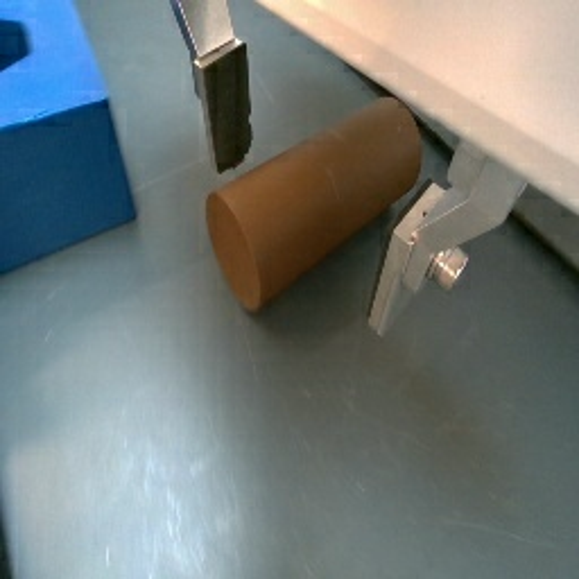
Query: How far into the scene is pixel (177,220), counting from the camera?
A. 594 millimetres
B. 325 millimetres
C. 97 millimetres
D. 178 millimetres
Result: D. 178 millimetres
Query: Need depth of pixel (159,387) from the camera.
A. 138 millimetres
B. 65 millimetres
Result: A. 138 millimetres
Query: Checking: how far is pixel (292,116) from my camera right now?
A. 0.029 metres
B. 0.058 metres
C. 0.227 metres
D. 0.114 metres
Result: C. 0.227 metres
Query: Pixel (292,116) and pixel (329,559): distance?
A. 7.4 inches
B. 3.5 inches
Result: A. 7.4 inches
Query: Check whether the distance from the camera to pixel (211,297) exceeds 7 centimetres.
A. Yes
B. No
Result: A. Yes
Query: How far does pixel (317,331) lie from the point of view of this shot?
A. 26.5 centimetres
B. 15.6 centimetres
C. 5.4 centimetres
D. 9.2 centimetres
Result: B. 15.6 centimetres
